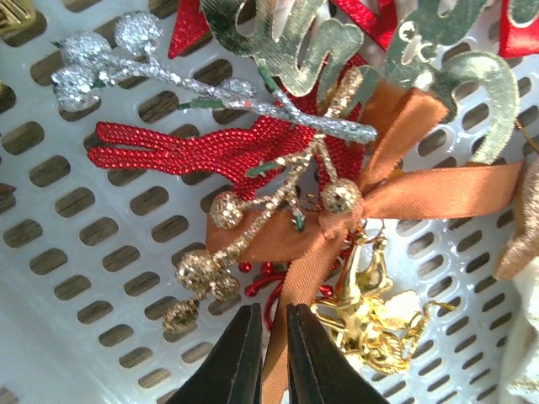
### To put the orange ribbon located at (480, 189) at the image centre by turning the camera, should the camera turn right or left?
right

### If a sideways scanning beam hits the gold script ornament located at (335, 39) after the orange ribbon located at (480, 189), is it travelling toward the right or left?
left

